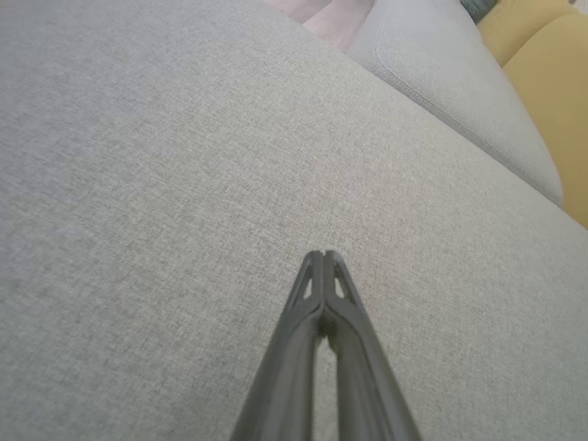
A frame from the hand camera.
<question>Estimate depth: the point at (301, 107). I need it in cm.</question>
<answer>23.9 centimetres</answer>
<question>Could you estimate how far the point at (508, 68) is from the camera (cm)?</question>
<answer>123.2 centimetres</answer>
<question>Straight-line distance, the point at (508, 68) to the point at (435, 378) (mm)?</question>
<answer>1577 millimetres</answer>
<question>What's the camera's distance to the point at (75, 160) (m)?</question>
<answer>0.147 metres</answer>
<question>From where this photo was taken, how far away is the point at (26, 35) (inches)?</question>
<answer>7.3 inches</answer>
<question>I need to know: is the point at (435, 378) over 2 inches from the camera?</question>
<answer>Yes</answer>
